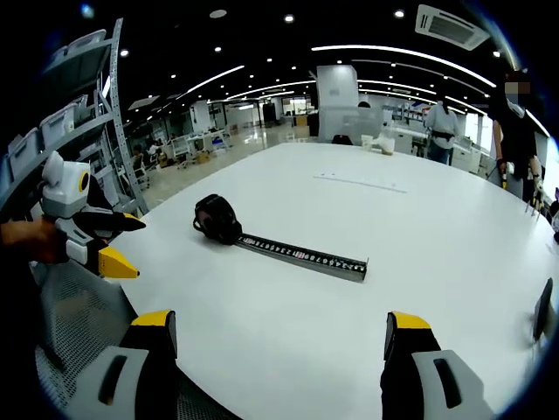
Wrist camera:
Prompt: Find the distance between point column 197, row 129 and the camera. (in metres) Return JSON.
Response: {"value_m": 4.87}

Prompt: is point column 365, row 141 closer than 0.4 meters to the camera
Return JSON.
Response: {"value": false}

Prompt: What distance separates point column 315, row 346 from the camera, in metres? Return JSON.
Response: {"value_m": 0.17}

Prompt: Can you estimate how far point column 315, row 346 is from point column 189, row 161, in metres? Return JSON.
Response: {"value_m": 5.03}

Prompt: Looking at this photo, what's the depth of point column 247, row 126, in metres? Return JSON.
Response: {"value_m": 5.10}

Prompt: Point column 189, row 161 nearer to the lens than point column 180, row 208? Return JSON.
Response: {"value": false}

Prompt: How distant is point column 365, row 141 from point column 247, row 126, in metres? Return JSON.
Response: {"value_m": 5.17}

